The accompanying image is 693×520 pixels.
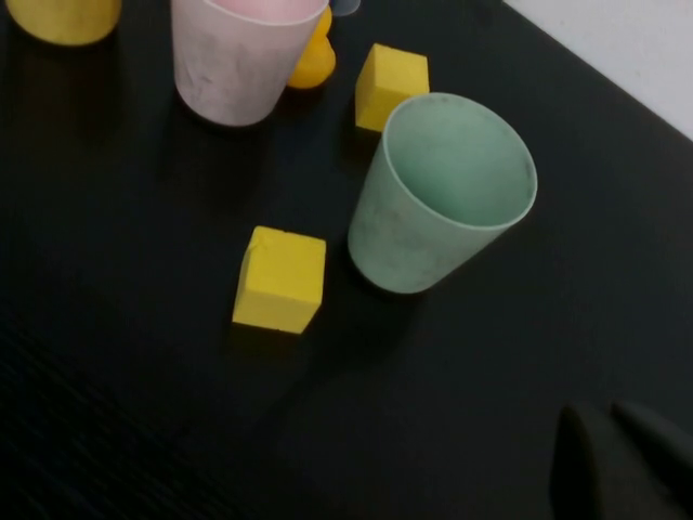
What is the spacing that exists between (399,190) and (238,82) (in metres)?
0.12

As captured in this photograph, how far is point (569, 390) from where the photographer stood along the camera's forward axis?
386 mm

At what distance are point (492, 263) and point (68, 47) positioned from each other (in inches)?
11.39

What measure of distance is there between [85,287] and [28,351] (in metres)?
0.04

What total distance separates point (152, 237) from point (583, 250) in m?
0.29

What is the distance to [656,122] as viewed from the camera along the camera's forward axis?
0.57 m

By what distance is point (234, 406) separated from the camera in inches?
12.25

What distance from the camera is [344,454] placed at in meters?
0.32

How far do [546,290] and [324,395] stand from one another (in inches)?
6.91

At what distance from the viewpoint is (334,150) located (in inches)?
16.64

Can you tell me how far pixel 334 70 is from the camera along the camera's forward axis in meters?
0.46

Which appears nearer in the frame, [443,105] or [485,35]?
[443,105]

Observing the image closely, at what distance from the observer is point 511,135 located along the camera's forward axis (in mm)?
341

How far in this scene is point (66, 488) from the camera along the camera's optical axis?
0.27 metres

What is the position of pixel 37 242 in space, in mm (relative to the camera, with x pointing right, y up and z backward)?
(-147, 12, -322)

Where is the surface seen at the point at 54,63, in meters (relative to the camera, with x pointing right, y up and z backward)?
(-0.164, 0.118, -0.382)

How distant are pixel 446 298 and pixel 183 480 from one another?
0.18 metres

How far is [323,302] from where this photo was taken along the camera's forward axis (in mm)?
359

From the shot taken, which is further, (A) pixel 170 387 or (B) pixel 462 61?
(B) pixel 462 61

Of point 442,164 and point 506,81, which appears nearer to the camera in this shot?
point 442,164

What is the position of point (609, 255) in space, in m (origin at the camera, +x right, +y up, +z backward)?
(0.189, 0.009, -0.460)
